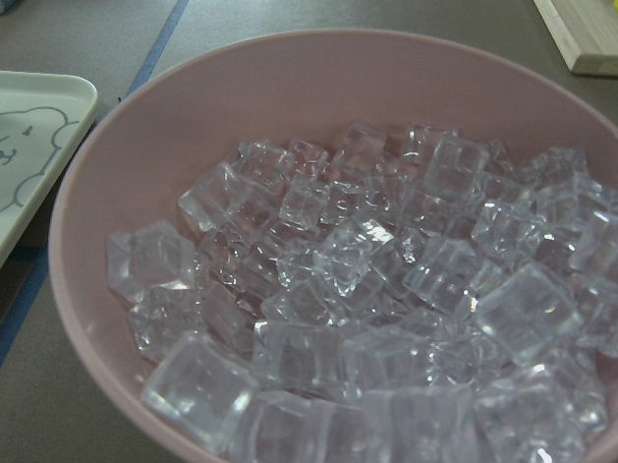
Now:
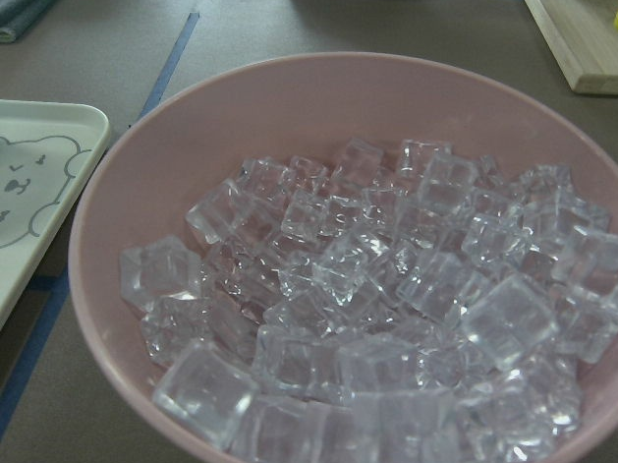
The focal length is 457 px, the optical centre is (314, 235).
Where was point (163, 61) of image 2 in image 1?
[155, 35]
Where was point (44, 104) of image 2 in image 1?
[32, 75]
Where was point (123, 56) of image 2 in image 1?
[114, 30]
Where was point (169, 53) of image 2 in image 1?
[161, 28]
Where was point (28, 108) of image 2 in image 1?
[16, 79]
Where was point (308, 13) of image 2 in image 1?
out of view
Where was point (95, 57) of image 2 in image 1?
[86, 30]
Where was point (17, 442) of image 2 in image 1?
out of view
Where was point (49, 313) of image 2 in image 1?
[32, 282]
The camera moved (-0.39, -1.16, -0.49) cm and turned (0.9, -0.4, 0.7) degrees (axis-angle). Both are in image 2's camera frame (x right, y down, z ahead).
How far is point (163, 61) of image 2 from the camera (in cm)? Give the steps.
Same point in image 1: (155, 35)
Lens distortion: small
With the camera's turn undone = (155, 35) rotated by (-0.9, 0.4, -0.7) degrees = (157, 46)
Shift in y = 46 - 61 = -15 px
Pixels from centre = 46 - 235 = -189 px
Depth = (focal length * move down - pixels from centre * move ahead) / shift = (457 * (-1.16) - (-189) * (-0.49)) / (-15) = (-530.12 - 92.61) / (-15) = -622.73 / (-15) = 41.5 cm
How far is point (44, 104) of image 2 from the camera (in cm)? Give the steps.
Same point in image 1: (32, 75)
Lens distortion: small
With the camera's turn undone = (32, 75) rotated by (-0.9, 0.4, -0.7) degrees = (36, 87)
Shift in y = 87 - 104 = -17 px
Pixels from centre = 87 - 235 = -148 px
Depth = (focal length * move down - pixels from centre * move ahead) / shift = (457 * (-1.16) - (-148) * (-0.49)) / (-17) = (-530.12 - 72.52) / (-17) = -602.64 / (-17) = 35.4 cm
